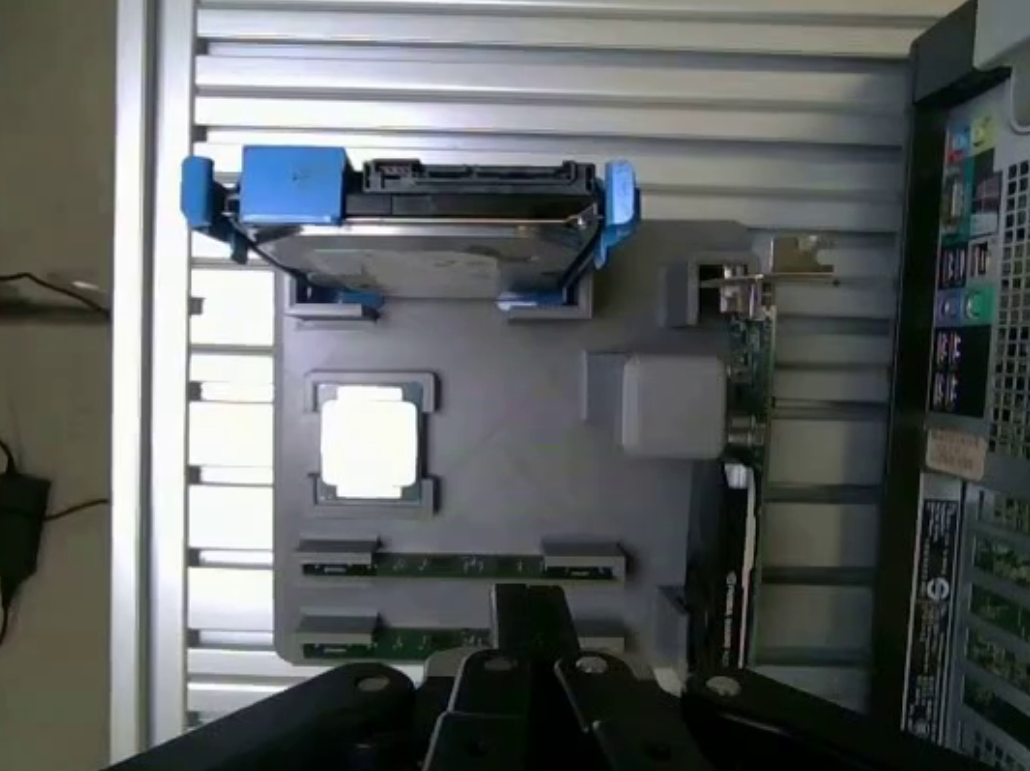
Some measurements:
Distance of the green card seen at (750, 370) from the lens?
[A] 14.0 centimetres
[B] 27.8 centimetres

[B]

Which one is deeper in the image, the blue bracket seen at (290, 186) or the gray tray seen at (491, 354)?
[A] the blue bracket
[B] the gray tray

[B]

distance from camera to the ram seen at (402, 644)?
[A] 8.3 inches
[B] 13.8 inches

[B]

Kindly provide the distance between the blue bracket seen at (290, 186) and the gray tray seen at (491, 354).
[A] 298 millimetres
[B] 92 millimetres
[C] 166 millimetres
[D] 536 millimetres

[C]

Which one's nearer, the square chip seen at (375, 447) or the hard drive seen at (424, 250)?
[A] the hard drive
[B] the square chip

[A]

